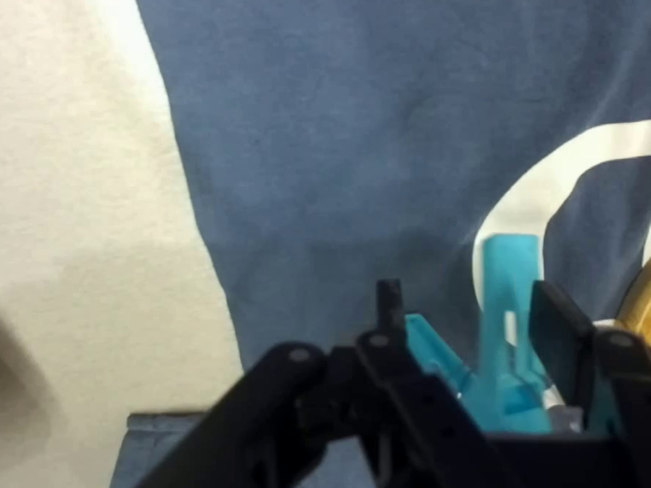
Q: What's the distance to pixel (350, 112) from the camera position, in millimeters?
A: 200
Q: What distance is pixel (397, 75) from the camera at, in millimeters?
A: 194
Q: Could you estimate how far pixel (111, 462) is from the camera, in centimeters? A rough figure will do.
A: 27
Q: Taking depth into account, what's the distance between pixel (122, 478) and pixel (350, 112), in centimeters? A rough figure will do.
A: 20
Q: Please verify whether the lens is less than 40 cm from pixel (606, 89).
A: yes
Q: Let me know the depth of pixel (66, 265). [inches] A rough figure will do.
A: 9
